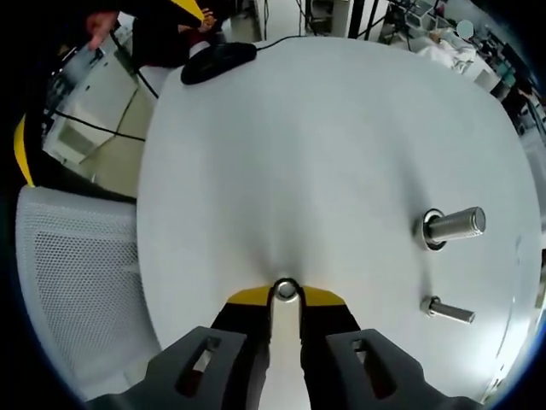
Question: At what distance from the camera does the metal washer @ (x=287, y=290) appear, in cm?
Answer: 11.9 centimetres.

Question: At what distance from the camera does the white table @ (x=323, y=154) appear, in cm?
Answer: 14.2 centimetres.

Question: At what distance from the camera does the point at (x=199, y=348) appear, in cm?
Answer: 4.6 centimetres.

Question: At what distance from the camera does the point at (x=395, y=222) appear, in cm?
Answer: 12.5 centimetres.

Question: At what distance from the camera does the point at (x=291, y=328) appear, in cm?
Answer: 11.4 centimetres.

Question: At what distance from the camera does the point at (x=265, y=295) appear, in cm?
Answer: 9.0 centimetres.

